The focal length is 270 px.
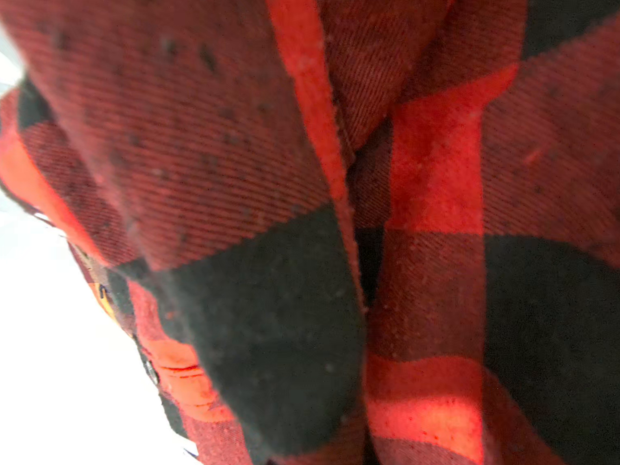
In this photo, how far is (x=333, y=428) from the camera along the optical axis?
58 mm

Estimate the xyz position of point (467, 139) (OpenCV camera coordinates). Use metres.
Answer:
(0.036, -0.020, 0.059)

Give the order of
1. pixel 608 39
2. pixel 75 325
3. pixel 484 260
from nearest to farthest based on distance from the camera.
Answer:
1. pixel 608 39
2. pixel 484 260
3. pixel 75 325

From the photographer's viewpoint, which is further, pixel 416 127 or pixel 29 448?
pixel 29 448

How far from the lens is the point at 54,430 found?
0.489 m

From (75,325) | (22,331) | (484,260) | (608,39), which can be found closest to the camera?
(608,39)

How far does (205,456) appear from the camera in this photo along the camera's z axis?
139mm

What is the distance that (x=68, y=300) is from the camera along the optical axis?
499mm

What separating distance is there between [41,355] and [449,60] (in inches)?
26.13

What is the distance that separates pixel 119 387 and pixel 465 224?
2.250 feet

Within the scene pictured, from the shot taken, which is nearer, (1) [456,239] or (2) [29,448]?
(1) [456,239]

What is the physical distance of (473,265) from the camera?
6.6cm

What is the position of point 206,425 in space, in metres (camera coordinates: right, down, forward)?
(-0.047, 0.083, 0.131)

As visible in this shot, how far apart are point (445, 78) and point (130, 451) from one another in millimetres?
762

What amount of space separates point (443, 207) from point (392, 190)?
0.013m

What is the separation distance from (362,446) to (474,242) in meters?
0.051

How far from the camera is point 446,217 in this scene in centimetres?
6.5

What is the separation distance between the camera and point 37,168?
75mm

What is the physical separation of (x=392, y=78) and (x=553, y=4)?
0.101 ft

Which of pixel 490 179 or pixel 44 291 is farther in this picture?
pixel 44 291

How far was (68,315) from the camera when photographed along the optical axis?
1.639ft

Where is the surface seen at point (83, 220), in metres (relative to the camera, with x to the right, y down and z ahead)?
(-0.060, -0.003, 0.077)

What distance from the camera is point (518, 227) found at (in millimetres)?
58
